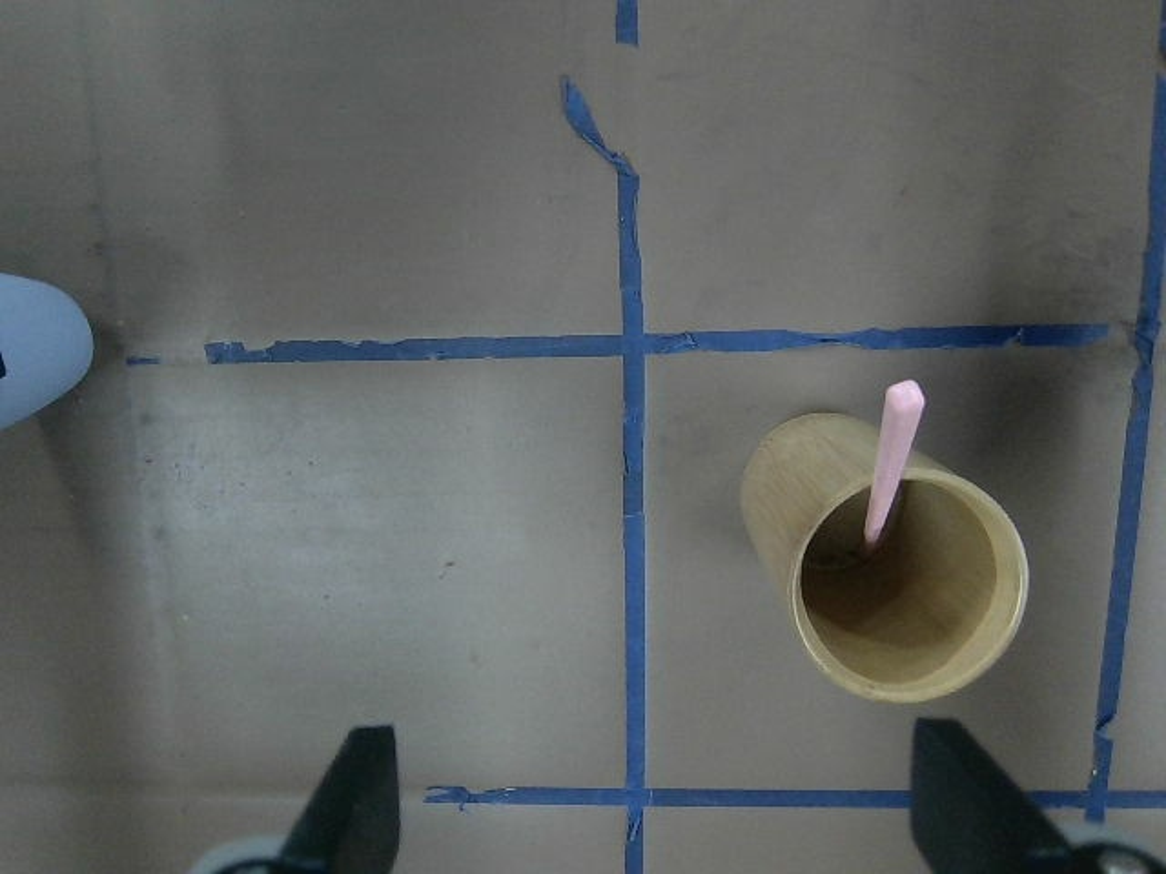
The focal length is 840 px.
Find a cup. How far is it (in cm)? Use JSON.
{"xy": [904, 619], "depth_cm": 33.7}
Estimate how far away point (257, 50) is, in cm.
38.3
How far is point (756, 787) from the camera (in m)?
0.439
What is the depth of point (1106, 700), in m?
0.420
